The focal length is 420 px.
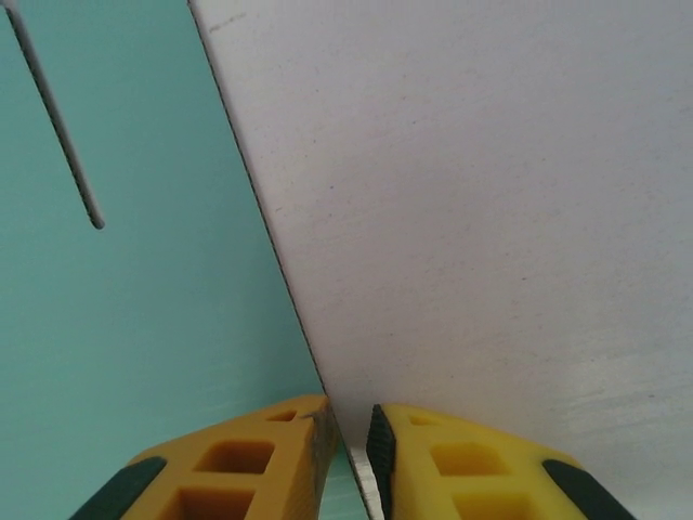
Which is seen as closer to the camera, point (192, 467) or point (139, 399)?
point (192, 467)

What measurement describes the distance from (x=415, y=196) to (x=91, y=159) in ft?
0.201

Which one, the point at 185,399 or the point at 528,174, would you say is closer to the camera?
the point at 528,174

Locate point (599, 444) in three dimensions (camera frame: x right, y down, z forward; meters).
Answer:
(0.047, 0.035, 0.079)

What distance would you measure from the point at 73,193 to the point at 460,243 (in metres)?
0.075

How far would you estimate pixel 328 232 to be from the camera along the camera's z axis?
0.249 feet

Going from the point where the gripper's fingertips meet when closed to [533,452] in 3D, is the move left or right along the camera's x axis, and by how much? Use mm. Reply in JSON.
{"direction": "right", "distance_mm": 28}

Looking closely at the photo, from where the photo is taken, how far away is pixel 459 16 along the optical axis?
67 mm

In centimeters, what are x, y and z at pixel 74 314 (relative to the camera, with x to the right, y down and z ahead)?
(-5.8, 1.2, 8.9)

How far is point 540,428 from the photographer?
8.0 cm

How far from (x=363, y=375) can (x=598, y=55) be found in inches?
2.65

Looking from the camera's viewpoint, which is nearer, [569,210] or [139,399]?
[569,210]

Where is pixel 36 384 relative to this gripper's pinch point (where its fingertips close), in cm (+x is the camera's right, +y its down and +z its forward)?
(-7.2, -0.7, 0.1)

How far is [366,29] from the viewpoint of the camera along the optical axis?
68 mm

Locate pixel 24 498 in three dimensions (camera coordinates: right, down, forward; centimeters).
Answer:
(-8.2, 6.1, 10.6)

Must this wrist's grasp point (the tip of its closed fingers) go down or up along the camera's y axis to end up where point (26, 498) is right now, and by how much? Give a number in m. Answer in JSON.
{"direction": "down", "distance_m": 0.025}

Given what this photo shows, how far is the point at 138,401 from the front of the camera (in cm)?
9.1

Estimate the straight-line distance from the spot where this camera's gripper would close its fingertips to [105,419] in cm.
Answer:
5.6

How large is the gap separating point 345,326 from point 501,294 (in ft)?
0.093

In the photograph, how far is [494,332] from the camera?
7.5cm

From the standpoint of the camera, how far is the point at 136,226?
81mm

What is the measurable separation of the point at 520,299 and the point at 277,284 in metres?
0.043

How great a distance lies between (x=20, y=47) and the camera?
7.9 centimetres

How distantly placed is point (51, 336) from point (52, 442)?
2.8 cm

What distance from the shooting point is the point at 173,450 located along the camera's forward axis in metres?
0.068
